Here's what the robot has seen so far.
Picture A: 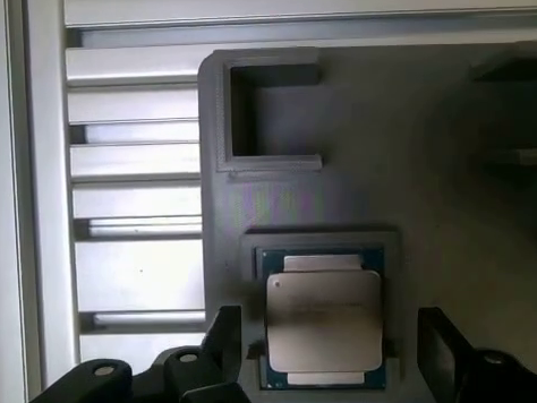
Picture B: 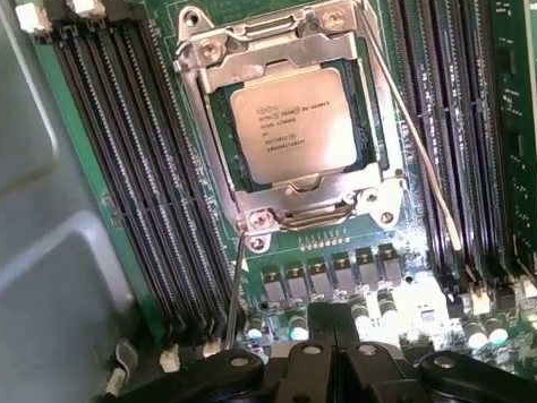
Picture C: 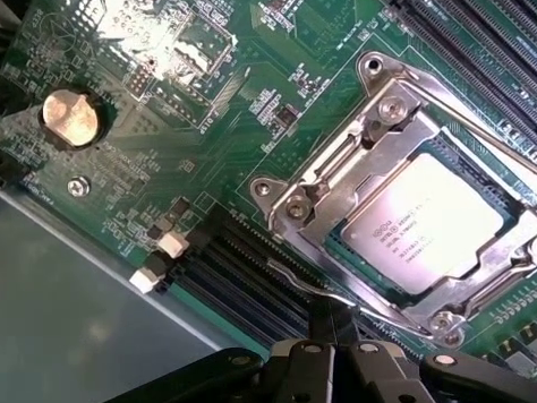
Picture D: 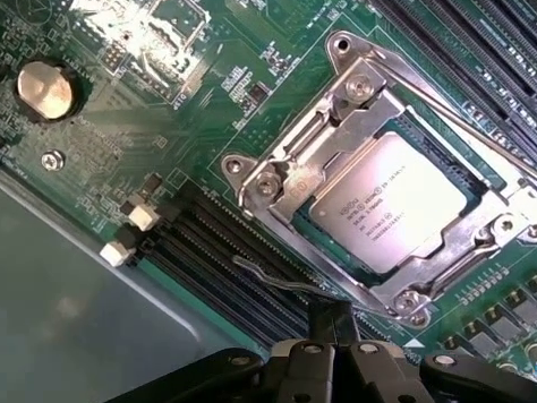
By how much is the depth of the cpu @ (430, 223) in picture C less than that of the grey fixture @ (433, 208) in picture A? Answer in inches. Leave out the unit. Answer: 0.9
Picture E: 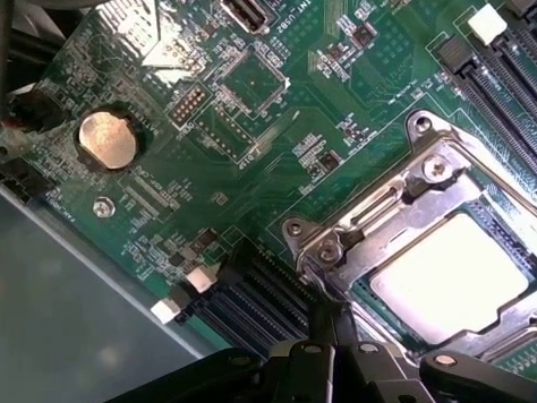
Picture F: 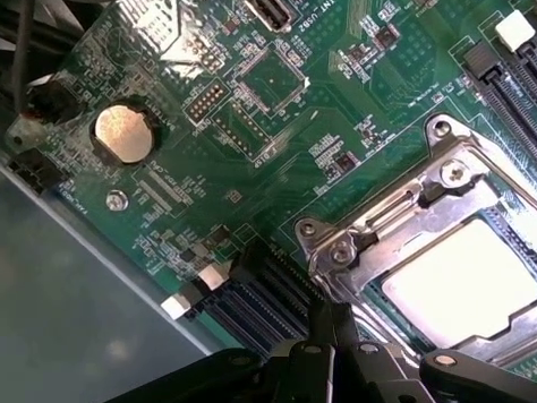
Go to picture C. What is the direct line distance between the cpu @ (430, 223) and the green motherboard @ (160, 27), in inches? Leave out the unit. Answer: 4.3
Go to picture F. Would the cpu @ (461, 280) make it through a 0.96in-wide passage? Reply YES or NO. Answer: NO
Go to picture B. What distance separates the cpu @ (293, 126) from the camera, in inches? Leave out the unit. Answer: 6.7
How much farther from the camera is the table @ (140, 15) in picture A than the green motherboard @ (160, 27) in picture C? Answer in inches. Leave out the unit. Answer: 1.5
